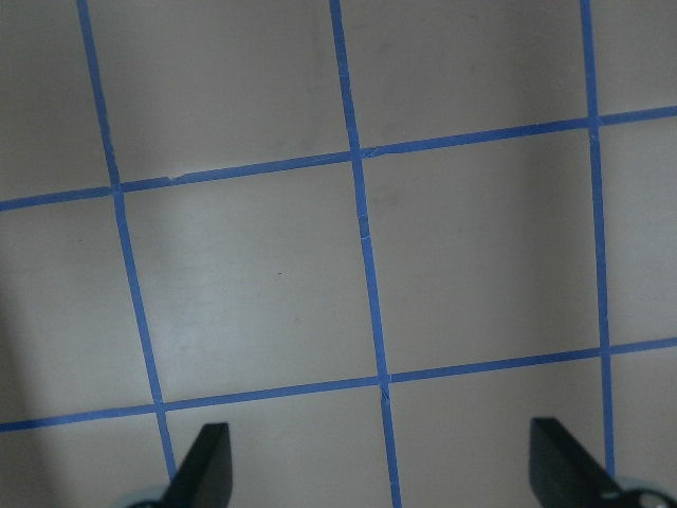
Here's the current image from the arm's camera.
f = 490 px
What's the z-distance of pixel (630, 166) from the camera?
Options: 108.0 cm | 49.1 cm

49.1 cm

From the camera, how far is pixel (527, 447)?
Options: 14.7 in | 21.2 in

21.2 in

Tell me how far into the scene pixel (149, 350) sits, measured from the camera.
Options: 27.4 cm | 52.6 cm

52.6 cm

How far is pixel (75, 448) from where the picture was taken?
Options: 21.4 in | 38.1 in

21.4 in

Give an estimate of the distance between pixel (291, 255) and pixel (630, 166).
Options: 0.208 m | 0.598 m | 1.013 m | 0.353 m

0.353 m

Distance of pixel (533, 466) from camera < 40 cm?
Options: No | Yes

Yes

